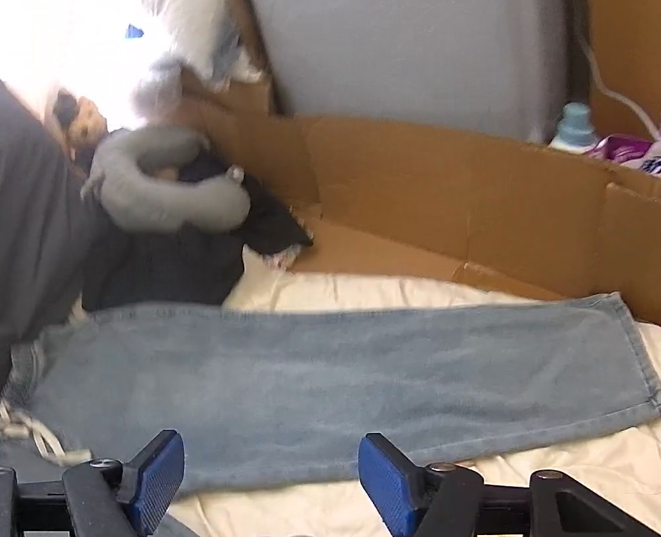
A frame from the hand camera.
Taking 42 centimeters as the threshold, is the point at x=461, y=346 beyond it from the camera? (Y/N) Y.
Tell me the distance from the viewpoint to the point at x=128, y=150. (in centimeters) About 81.6 centimeters.
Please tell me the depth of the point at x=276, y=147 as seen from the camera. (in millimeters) About 910 millimeters.
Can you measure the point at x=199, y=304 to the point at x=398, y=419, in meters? About 0.347 meters.
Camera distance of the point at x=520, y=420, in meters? About 0.523 meters.
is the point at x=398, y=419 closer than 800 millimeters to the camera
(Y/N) Y.
